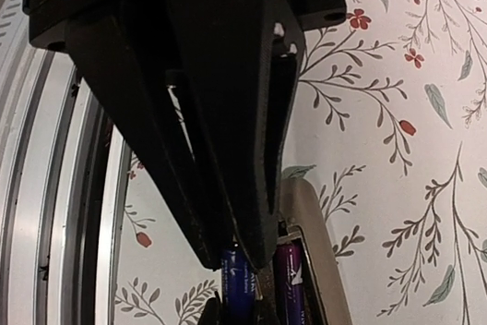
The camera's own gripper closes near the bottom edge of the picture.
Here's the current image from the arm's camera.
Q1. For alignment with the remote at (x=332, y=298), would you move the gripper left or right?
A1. right

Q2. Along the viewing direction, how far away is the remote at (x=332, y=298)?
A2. It's 117 mm away.

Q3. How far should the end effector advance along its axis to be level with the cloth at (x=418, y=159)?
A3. Looks like 76 mm.

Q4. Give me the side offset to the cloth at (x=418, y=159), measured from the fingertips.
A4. 102 mm right to line up with the cloth at (x=418, y=159).

